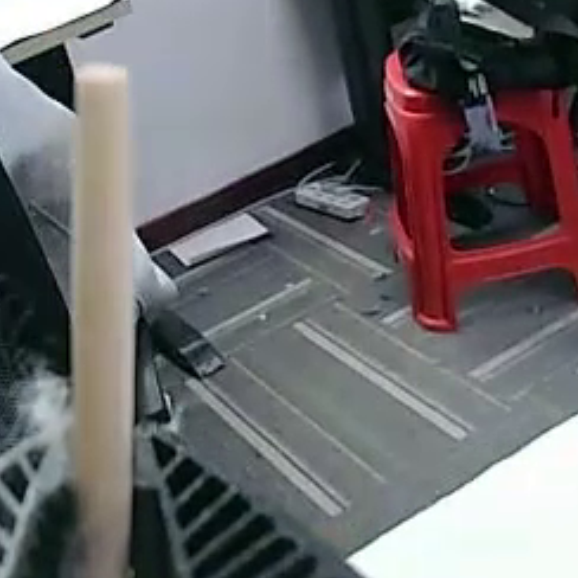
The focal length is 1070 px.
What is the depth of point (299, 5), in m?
2.460
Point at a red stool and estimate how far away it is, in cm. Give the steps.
Position in the image: (427, 124)
Opposite edges: (397, 197), (573, 159)
Apparent size = √((573 − 397)² + (197 − 159)²) = 180 px
Real size ≈ 29.5 cm
Depth = focal length × real size / apparent size = 1070 × 29.5 / 180 = 175.4 cm
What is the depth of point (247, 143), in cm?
252.8
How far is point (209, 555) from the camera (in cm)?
10.5
